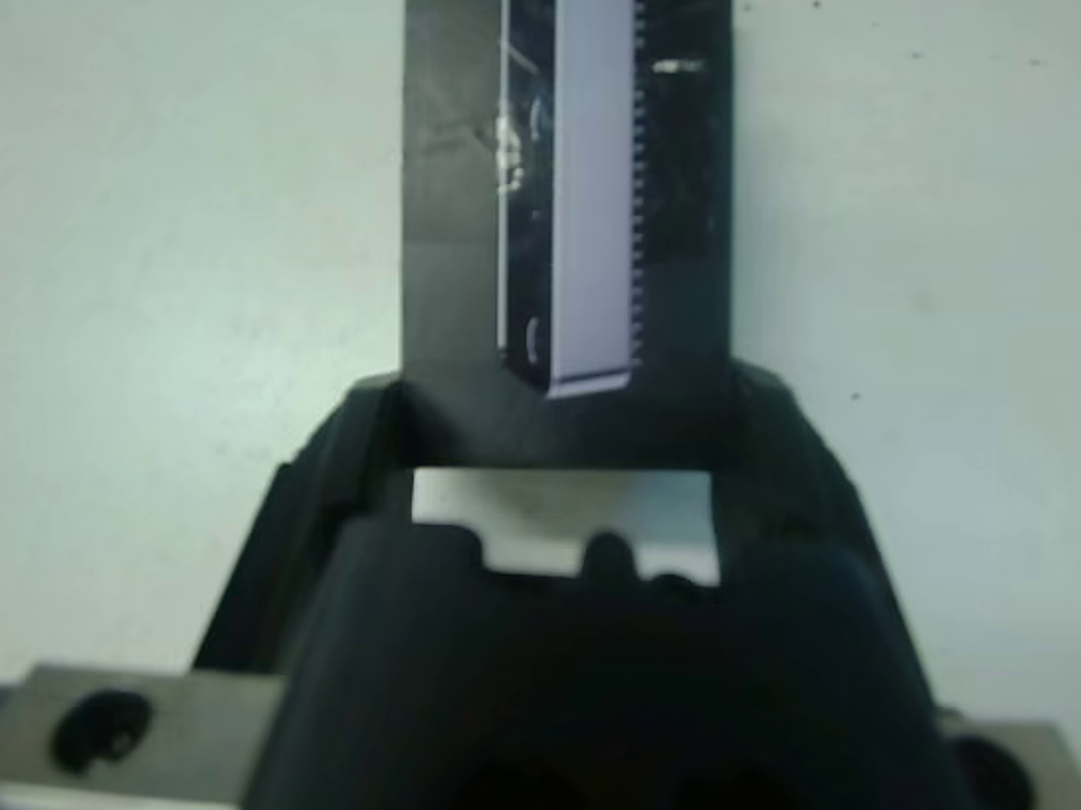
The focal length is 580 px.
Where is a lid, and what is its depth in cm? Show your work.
Location: (565, 163)
Edges: (404, 206), (729, 206)
Span in the image = 729 − 404 = 325 px
Physical span ≈ 5.4 cm
Distance = focal length × physical span ÷ span in the image = 580 × 5.4 ÷ 325 = 9.6 cm
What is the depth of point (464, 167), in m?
0.098
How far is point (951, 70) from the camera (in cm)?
16.1
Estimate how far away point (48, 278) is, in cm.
14.0
